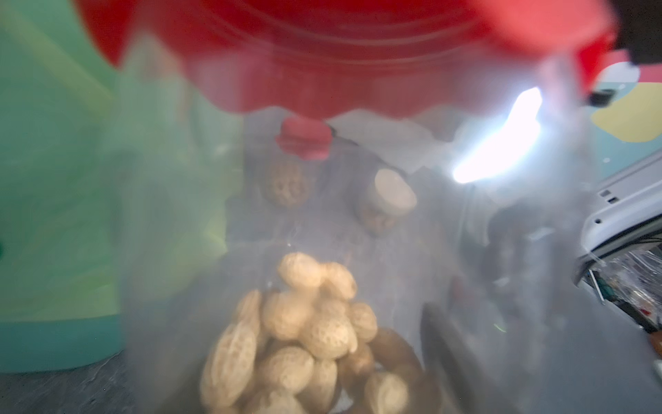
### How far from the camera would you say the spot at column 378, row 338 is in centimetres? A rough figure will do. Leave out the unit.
8

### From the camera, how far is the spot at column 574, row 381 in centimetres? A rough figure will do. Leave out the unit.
36

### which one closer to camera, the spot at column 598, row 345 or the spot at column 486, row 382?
spot at column 486, row 382

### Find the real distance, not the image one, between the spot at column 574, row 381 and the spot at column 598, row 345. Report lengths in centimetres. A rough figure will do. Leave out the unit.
15

